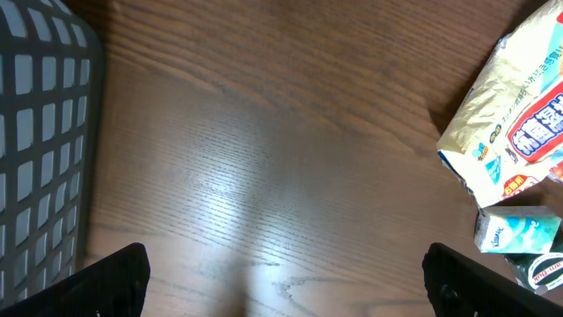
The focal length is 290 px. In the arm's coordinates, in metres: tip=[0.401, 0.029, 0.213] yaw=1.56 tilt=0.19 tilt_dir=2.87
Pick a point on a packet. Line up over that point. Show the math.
Packet: pixel (499, 143)
Where the gripper would land: (272, 135)
Offset right in the image ≈ 0.210 m
Offset up in the image ≈ 0.004 m
Image right, in the arm's axes = (cos(yaw), sin(yaw)) = (cos(1.56), sin(1.56)) = (0.011, 1.000)
Image up, in the arm's axes = (-sin(yaw), cos(yaw)) = (-1.000, 0.011)
Move = offset right × image right + offset up × image up = 0.210 × (0.011, 1.000) + 0.004 × (-1.000, 0.011) = (-0.002, 0.210) m
Goal = tip + move = (0.401, 0.029) + (-0.002, 0.210) = (0.399, 0.239) m
Distance to move = √((-0.002)² + 0.210²) = 0.210 m
Already lined up (within 0.02 m)? 0.210 ≥ 0.02, so no
